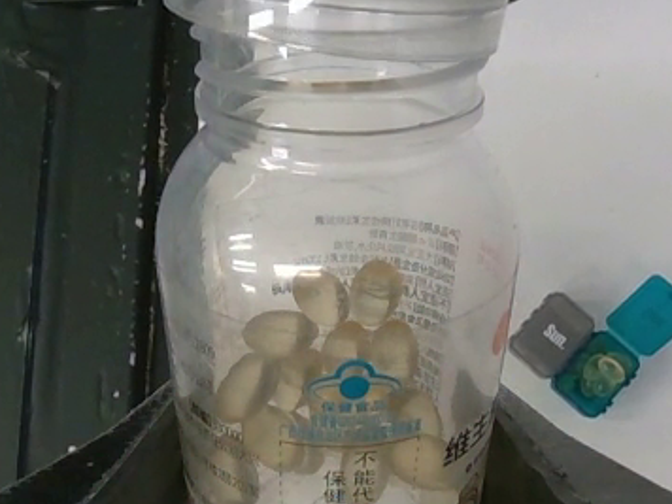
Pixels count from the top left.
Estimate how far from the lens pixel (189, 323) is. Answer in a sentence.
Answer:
Seen from the camera, pixel (189, 323) lies at a depth of 9.4 centimeters.
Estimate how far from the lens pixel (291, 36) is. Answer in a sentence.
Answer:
Seen from the camera, pixel (291, 36) lies at a depth of 7.9 centimeters.
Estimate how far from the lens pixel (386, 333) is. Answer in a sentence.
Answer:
Seen from the camera, pixel (386, 333) lies at a depth of 8.9 centimeters.
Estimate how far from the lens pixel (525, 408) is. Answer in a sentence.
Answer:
Seen from the camera, pixel (525, 408) lies at a depth of 12.0 centimeters.
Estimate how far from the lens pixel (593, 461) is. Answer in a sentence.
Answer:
Seen from the camera, pixel (593, 461) lies at a depth of 9.5 centimeters.
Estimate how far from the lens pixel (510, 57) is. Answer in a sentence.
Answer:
Seen from the camera, pixel (510, 57) lies at a depth of 42.5 centimeters.
